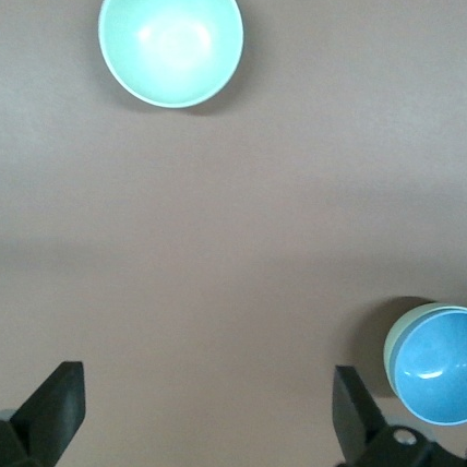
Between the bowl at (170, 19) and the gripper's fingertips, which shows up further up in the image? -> the bowl at (170, 19)
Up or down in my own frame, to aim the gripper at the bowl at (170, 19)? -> up
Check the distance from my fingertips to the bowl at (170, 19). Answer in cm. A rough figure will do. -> 39
